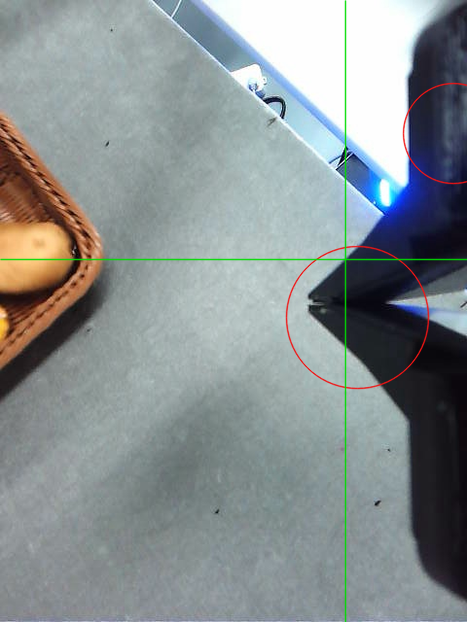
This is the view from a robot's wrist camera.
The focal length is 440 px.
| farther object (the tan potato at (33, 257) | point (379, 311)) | The tan potato at (33, 257) |
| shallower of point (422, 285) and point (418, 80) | Point (418, 80) |
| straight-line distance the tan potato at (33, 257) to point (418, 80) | 36.5 centimetres |
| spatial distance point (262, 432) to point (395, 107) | 28.4 centimetres |
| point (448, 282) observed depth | 9.4 centimetres |
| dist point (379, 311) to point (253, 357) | 25.6 centimetres |
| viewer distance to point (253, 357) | 36.1 centimetres |
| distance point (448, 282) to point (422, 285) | 0.5 centimetres |
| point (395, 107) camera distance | 36.0 centimetres |
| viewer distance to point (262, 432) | 35.0 centimetres |
